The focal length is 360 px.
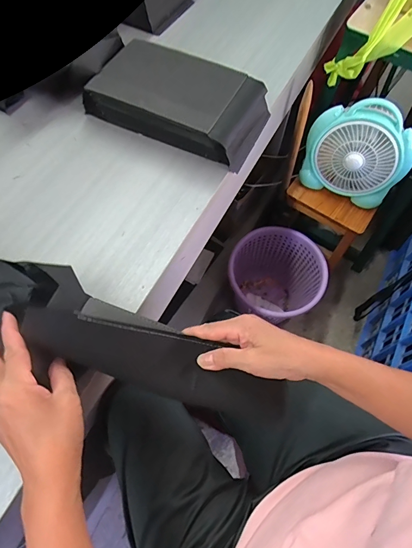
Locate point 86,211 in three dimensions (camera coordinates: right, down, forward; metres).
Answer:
(-0.184, -0.096, 0.553)

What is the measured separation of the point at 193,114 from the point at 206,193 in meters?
0.121

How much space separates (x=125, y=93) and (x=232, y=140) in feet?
0.596

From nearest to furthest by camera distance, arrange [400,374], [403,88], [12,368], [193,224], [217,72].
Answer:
[12,368] → [400,374] → [193,224] → [217,72] → [403,88]

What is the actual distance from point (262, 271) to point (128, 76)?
0.811 meters

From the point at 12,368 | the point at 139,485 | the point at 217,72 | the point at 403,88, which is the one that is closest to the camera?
the point at 12,368

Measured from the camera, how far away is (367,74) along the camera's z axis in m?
1.256

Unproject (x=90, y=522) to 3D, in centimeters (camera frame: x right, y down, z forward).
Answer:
(-28.4, 61.2, 88.6)

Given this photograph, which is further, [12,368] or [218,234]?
[218,234]

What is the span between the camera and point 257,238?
1.094 m

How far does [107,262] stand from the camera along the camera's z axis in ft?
1.656

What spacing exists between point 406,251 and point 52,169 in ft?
3.387

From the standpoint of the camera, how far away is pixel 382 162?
2.710 ft

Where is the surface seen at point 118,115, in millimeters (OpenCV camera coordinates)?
(-145, -264, 600)

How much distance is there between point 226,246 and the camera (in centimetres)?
111.7

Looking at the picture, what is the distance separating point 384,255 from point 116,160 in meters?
1.104

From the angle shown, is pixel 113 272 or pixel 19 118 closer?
pixel 113 272

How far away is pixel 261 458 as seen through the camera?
53.4cm

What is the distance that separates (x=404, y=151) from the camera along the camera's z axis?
79.9 cm

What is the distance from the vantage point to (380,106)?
2.563 ft

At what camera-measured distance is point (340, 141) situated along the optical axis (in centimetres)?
83.1

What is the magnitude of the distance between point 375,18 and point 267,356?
2.679 ft
